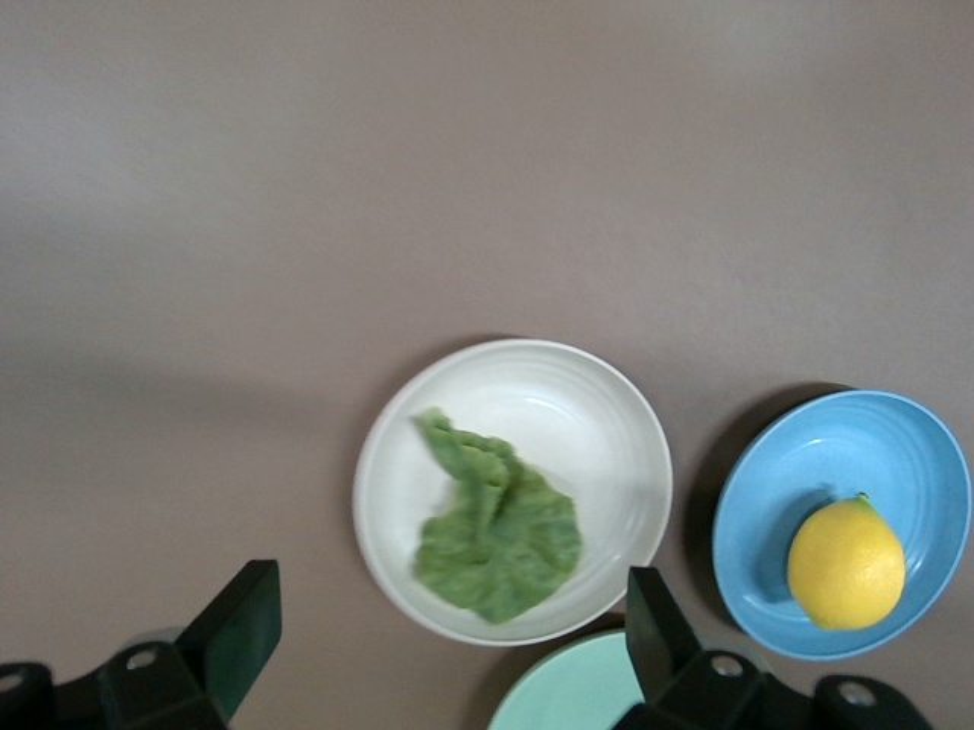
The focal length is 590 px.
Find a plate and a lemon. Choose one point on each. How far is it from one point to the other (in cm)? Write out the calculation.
Plate: pixel (569, 411), depth ≈ 37.3 cm
Lemon: pixel (846, 563), depth ≈ 37.0 cm
Offset across the image ≈ 20.0 cm
Depth offset = 37.3 − 37.0 = 0.3 cm
Distance = √(offset across the image² + depth offset²) = √(20.0² + 0.3²) = 20.0 cm
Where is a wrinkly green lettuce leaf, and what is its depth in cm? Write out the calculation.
Pixel: (506, 546)
Edge pixels: (443, 597), (514, 454)
Apparent size = √((514 − 443)² + (597 − 454)²) = 160 px
True size ≈ 10.2 cm
Distance from the camera = focal length × true size ÷ apparent size = 590 × 10.2 ÷ 160 = 37.6 cm
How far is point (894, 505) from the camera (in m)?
0.420
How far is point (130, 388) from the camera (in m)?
0.338
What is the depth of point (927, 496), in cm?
41.8
